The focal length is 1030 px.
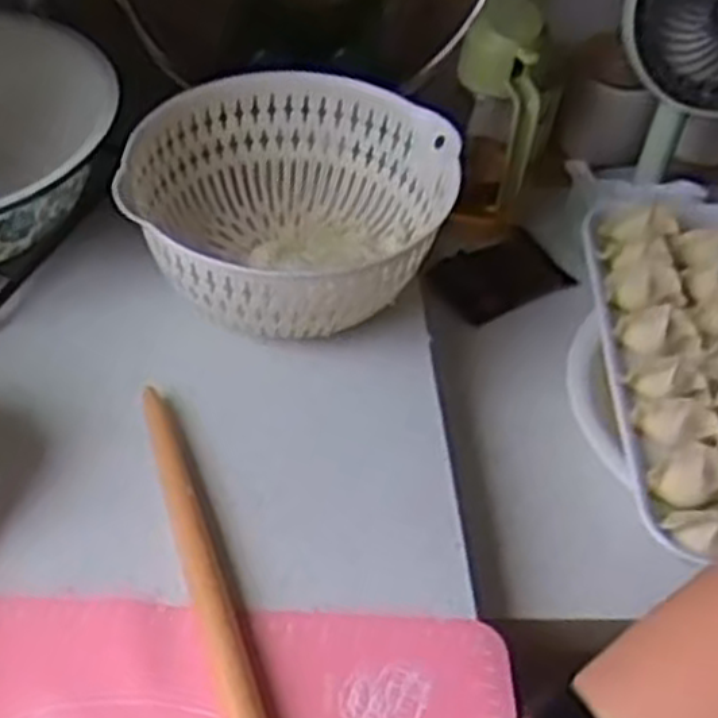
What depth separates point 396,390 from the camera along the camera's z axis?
0.712m

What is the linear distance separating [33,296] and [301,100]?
0.257m

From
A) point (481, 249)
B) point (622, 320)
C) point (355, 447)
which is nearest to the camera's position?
point (355, 447)

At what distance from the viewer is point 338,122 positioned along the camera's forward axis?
2.708ft

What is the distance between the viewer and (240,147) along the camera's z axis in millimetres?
819

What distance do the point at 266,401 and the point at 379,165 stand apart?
0.765 ft

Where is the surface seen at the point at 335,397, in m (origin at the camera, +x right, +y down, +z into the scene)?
(-0.017, 0.027, 0.702)

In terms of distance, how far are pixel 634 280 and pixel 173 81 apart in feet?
1.357

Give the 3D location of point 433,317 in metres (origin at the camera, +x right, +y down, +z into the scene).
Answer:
(0.058, -0.031, 0.853)

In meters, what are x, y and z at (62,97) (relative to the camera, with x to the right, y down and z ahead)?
(-0.238, -0.208, 0.826)

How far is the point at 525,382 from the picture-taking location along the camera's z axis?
849mm

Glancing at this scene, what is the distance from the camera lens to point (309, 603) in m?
0.592

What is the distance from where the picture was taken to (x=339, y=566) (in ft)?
2.007

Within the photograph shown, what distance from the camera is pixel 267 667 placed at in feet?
1.820

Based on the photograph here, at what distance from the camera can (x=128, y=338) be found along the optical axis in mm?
739

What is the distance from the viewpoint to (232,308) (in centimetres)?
68.2

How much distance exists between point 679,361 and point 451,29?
43.2 cm

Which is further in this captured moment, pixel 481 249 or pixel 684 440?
pixel 481 249

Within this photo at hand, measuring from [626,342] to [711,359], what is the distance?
57 mm

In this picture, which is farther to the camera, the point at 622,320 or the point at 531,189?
the point at 531,189

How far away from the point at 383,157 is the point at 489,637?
39.1 cm

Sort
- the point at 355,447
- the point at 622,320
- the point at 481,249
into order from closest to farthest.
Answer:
the point at 355,447 → the point at 622,320 → the point at 481,249
